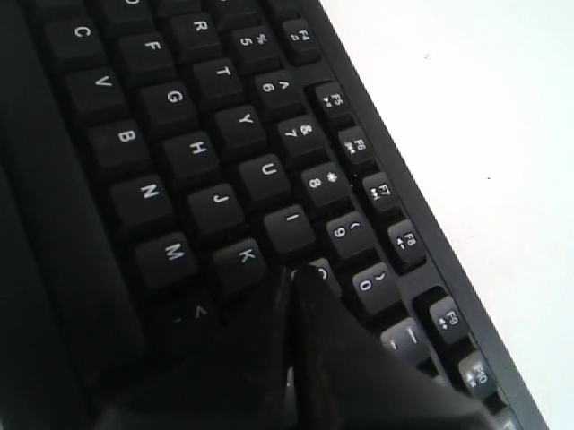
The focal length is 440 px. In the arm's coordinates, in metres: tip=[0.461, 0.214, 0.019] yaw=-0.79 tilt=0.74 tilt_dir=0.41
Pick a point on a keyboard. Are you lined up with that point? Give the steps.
Keyboard: at (195, 145)
Where the gripper would land if it went straight down: (277, 323)
Error right in the image ≈ -0.028 m
Error up in the image ≈ 0.053 m
Image right, in the arm's axes = (cos(yaw), sin(yaw)) = (cos(-0.79), sin(-0.79)) = (0.704, -0.710)
Image up, in the arm's axes = (-sin(yaw), cos(yaw)) = (0.710, 0.704)
Move = error right × image right + error up × image up = -0.028 × (0.704, -0.710) + 0.053 × (0.710, 0.704) = (0.018, 0.057) m
Target = tip + move = (0.461, 0.214) + (0.018, 0.057) = (0.479, 0.271) m
Length of the move = √(0.018² + 0.057²) = 0.060 m
Lined up (within 0.02 m)? 0.060 ≥ 0.02, so no
